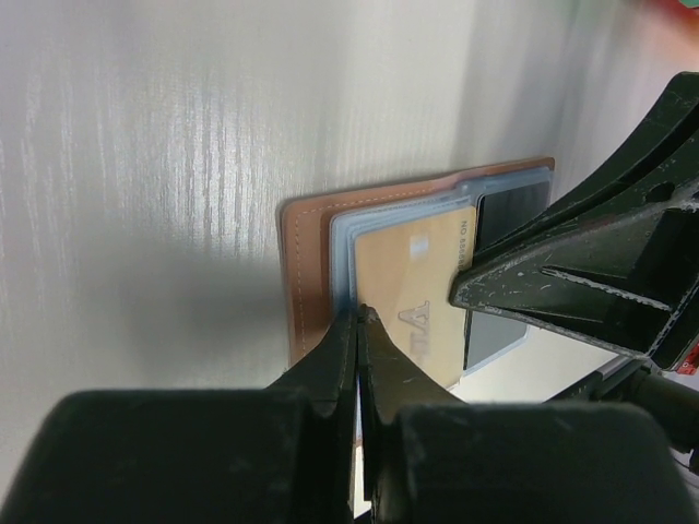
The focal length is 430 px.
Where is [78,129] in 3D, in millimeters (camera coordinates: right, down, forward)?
(-58, -28, 89)

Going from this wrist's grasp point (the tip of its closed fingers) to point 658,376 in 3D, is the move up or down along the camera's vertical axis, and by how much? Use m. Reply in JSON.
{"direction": "down", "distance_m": 0.097}

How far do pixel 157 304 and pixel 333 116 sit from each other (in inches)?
2.87

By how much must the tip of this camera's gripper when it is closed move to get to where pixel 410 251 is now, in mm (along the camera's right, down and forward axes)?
(19, -23, 4)

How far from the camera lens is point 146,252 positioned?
0.10 metres

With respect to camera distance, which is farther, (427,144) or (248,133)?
(427,144)

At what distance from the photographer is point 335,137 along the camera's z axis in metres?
0.13

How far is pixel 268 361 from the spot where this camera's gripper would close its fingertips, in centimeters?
3.4

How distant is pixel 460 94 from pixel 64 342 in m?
0.15

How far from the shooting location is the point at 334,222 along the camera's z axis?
0.13 metres

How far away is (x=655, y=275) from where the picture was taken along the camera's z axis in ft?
0.54

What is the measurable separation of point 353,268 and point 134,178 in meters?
0.07

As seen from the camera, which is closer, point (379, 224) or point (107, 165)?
point (107, 165)

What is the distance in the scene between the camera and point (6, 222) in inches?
3.36

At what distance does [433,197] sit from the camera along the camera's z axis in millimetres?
157

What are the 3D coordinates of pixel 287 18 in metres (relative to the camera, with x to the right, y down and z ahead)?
(-0.018, -0.064, 0.111)

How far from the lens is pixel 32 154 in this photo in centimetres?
8.5

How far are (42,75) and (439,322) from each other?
14.9 centimetres

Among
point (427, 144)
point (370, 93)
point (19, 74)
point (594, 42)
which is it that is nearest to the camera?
point (19, 74)

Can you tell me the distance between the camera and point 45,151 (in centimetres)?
8.6

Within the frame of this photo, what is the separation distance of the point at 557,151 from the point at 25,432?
24.1cm

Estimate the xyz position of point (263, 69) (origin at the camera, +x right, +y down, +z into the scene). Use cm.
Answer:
(-2.4, -5.0, 11.0)

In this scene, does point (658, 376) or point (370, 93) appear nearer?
point (370, 93)

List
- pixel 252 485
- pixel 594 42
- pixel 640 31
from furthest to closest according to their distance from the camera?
1. pixel 640 31
2. pixel 594 42
3. pixel 252 485

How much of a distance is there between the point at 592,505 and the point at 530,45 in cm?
19.6

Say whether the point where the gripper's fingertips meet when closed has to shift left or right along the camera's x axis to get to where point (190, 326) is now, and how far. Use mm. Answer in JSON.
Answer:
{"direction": "left", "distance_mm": 47}

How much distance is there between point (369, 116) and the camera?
13.7 cm
